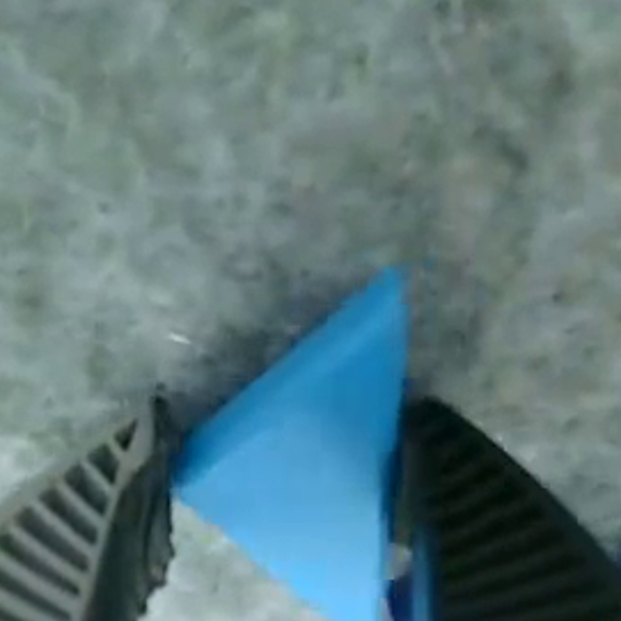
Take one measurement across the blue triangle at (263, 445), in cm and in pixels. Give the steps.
Real span ≈ 2.2 cm
Edge pixels: (187, 438), (393, 459)
Span in pixels = √((393 - 187)² + (459 - 438)²) = 207 px
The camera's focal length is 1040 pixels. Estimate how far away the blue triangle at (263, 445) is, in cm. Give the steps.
Depth = focal length · real span / span in pixels = 1040 · 2.2 / 207 = 11.1 cm
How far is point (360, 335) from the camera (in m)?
0.102
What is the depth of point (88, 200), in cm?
10.0
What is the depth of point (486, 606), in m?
0.090
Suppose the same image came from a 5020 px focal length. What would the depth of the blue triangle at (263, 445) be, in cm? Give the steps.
Depth = focal length · real span / span in pixels = 5020 · 2.2 / 207 = 53.4 cm
